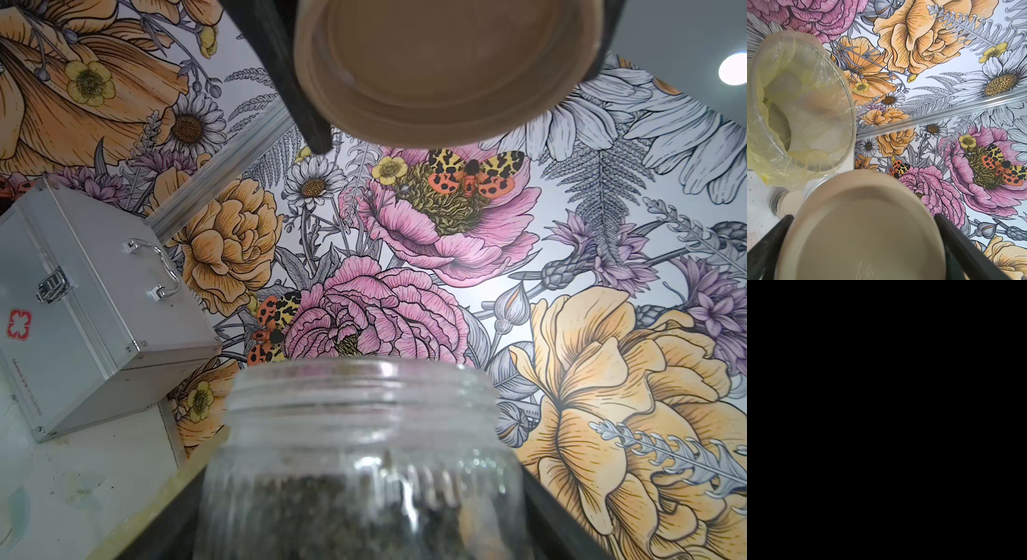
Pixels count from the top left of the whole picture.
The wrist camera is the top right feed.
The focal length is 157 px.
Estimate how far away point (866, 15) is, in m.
0.367
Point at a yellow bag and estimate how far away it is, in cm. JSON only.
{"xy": [752, 135], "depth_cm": 23.7}
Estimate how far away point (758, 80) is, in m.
0.247
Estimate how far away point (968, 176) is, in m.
0.637
